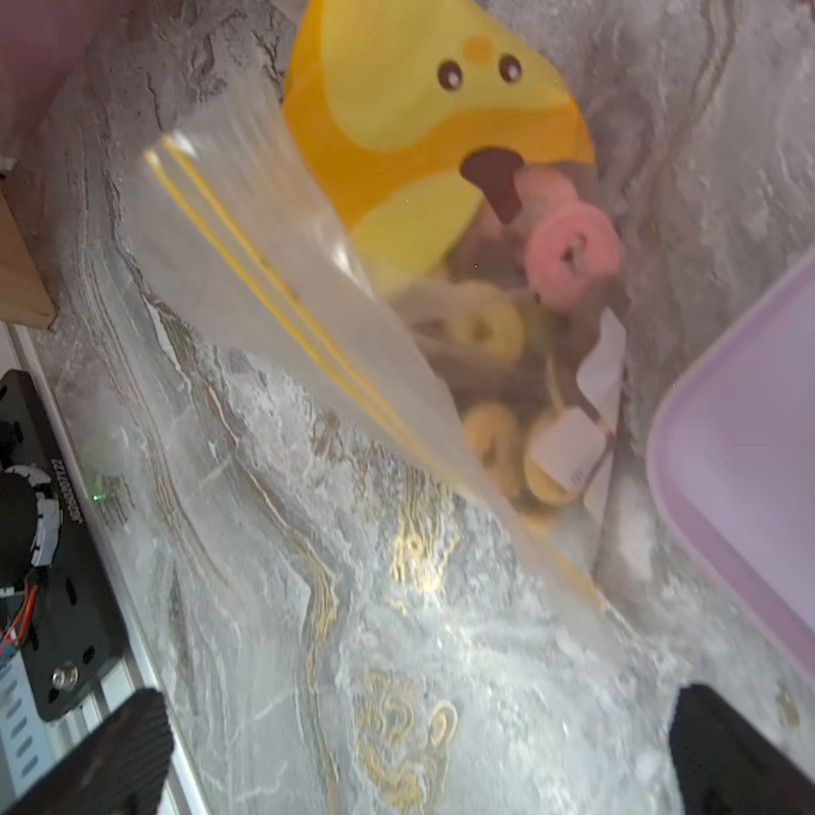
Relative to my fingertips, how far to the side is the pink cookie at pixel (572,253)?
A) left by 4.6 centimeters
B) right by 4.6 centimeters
B

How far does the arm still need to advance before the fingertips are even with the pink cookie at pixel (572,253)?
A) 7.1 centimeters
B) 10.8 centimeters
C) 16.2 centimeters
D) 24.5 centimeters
B

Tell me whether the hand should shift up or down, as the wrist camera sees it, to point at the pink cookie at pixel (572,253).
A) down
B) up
B

